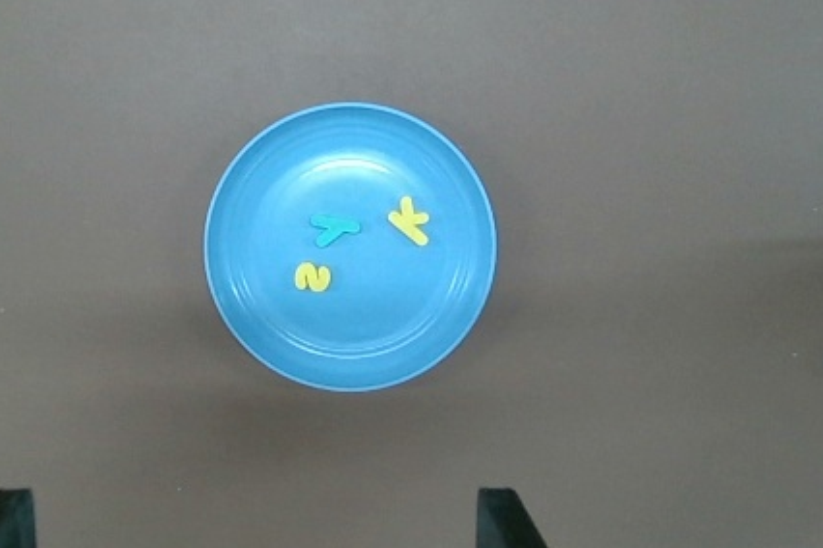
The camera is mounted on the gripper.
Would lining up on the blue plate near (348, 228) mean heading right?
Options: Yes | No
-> Yes
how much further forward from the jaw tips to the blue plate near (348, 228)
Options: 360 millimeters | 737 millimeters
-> 360 millimeters
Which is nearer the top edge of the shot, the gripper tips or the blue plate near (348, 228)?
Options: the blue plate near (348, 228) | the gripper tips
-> the blue plate near (348, 228)
